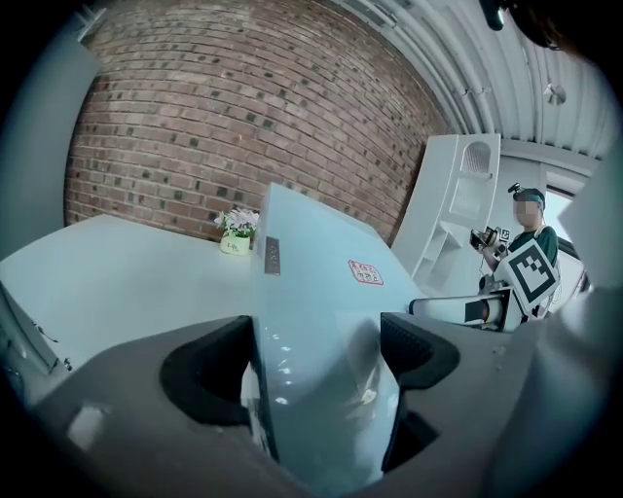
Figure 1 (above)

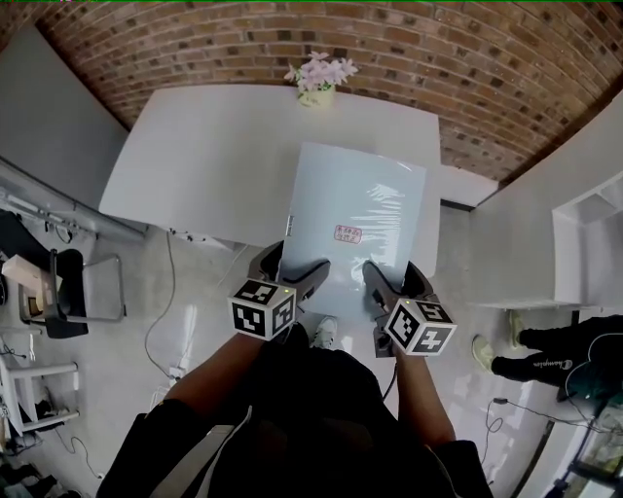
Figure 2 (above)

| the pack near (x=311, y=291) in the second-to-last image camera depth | 0.09 metres. |
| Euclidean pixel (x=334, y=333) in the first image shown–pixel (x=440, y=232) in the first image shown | 1.25 metres. |
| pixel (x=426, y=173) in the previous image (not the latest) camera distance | 0.84 metres. |
